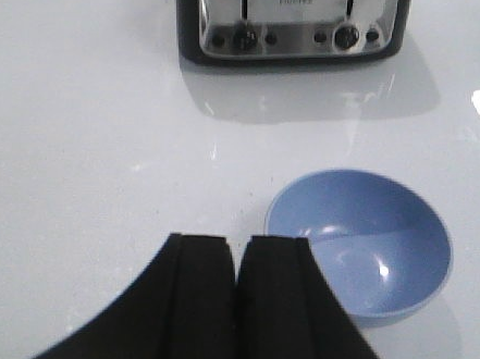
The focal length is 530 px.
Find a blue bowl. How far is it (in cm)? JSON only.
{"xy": [380, 242], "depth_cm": 44.0}
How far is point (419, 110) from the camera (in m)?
0.580
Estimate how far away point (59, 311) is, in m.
0.406
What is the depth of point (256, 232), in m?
0.460
